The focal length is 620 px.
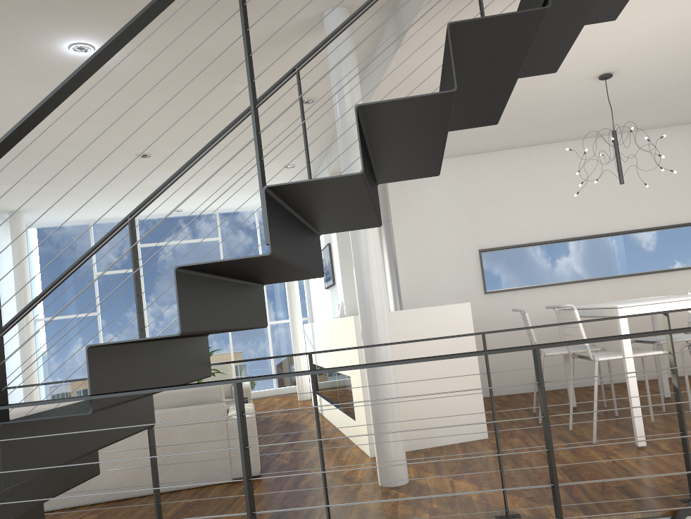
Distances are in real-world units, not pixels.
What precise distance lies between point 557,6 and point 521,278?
4072mm

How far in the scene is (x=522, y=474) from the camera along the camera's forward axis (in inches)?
115

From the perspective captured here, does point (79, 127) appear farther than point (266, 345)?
No

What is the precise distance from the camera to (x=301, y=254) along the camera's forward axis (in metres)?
1.96

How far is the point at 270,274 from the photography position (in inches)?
80.4

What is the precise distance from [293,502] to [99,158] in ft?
11.6

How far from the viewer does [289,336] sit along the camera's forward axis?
810 centimetres

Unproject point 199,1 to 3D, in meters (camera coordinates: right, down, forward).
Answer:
(-0.69, -1.23, 3.01)

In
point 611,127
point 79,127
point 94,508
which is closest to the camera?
point 94,508

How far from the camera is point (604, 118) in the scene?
5070mm

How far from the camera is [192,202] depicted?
24.0 feet

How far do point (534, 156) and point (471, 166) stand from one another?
575 millimetres

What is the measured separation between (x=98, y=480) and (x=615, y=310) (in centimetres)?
290

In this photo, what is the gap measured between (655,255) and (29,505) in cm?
530

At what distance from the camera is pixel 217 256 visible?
8060 millimetres

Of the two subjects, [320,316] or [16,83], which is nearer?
[16,83]

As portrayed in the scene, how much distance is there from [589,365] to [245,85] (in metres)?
3.76

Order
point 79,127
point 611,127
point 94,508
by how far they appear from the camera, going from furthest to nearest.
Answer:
1. point 611,127
2. point 79,127
3. point 94,508

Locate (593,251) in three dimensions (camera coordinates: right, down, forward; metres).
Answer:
(2.25, -0.07, 5.66)

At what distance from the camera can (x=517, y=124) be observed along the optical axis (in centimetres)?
496

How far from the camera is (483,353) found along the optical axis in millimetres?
1383

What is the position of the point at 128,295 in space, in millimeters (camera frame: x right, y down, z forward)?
(-2707, 454, 7804)

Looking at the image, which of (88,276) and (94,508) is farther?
(88,276)
